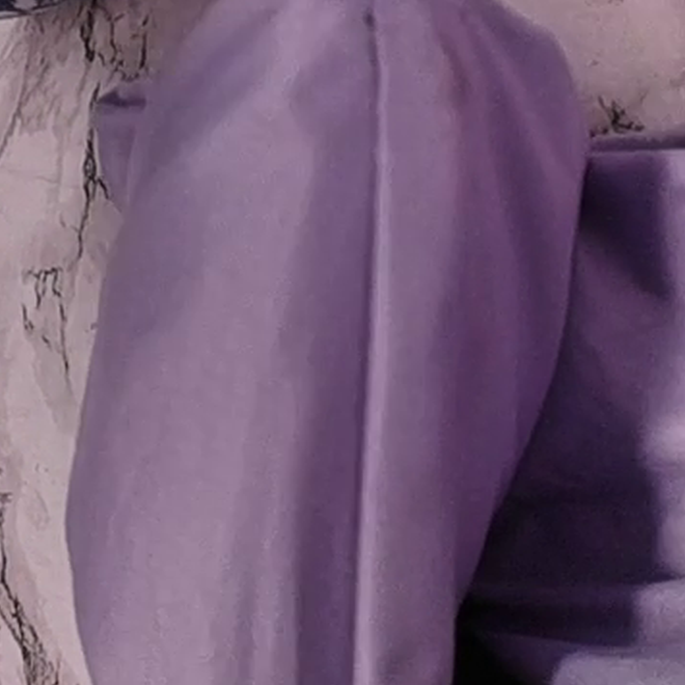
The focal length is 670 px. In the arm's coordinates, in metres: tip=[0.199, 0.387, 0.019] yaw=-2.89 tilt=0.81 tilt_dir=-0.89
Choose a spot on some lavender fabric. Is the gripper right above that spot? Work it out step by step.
Lavender fabric: at (643, 531)
Going straight down, the gripper lands at: (346, 586)
Gap right in the picture ≈ 0.052 m
Gap up in the picture ≈ 0.008 m
Picture right, in the arm's axes = (cos(yaw), sin(yaw)) = (cos(-2.89), sin(-2.89)) = (-0.969, -0.249)
Picture up, in the arm's axes = (-sin(yaw), cos(yaw)) = (0.249, -0.969)
Move = gap right · picture right + gap up · picture up = 0.052 · (-0.969, -0.249) + 0.008 · (0.249, -0.969) = (-0.048, -0.021) m
Goal = tip + move = (0.199, 0.387) + (-0.048, -0.021) = (0.151, 0.366) m
Distance to move = √((-0.048)² + (-0.021)²) = 0.052 m
Lined up (within 0.02 m)? 0.052 ≥ 0.02, so no
